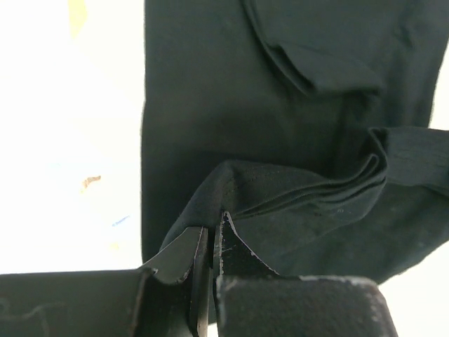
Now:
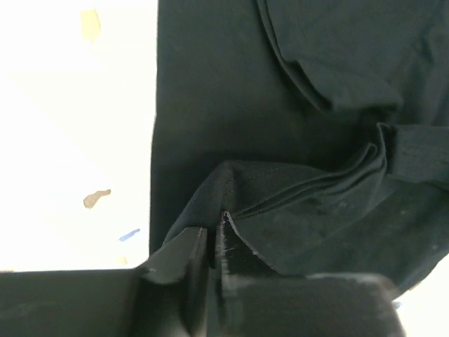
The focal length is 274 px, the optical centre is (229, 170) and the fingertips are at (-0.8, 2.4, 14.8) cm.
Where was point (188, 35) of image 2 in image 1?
[174, 20]
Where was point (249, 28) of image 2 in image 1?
[233, 13]
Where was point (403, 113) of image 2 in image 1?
[386, 99]
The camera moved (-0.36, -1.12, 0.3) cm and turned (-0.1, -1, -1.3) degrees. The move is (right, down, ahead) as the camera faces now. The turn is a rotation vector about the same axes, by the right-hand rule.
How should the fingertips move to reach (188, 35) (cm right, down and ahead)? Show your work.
In image 1: (174, 20)
Lens distortion: small
Without the rotation = (174, 20) rotated by (0.1, 1, 1.3) degrees = (182, 19)
Parallax in y = 19 - 35 = -16 px
Pixels from centre = 19 - 170 = -151 px
Depth = (focal length × move down - pixels from centre × move ahead) / parallax = (274 × (-1.12) - (-151) × 0.3) / (-16) = (-306.88 - (-45.3)) / (-16) = -261.58 / (-16) = 16.3 cm
Right of the camera = (x - centre x) × depth / focal length = (188 - 229) × 16.3 / 274 = -2.4 cm
Down from the camera = (y - centre y) × depth / focal length = (35 - 170) × 16.3 / 274 = -8.0 cm
From the fingertips = (right, down, depth) - fingertips = (-2.4, -8.0, 16.3) - (-0.8, 2.4, 14.8) = (-1.6, -10.4, 1.5) cm
Between the fingers? no
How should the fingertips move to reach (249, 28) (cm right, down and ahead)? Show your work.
In image 1: (233, 13)
Lens distortion: small
Without the rotation = (233, 13) rotated by (0.1, 1, 1.3) degrees = (241, 12)
Parallax in y = 12 - 28 = -16 px
Pixels from centre = 12 - 170 = -158 px
Depth = (focal length × move down - pixels from centre × move ahead) / parallax = (274 × (-1.12) - (-158) × 0.3) / (-16) = (-306.88 - (-47.4)) / (-16) = -259.48 / (-16) = 16.2 cm
Right of the camera = (x - centre x) × depth / focal length = (249 - 229) × 16.2 / 274 = 1.2 cm
Down from the camera = (y - centre y) × depth / focal length = (28 - 170) × 16.2 / 274 = -8.4 cm
From the fingertips = (right, down, depth) - fingertips = (1.2, -8.4, 16.2) - (-0.8, 2.4, 14.8) = (2.0, -10.8, 1.4) cm
Between the fingers? no
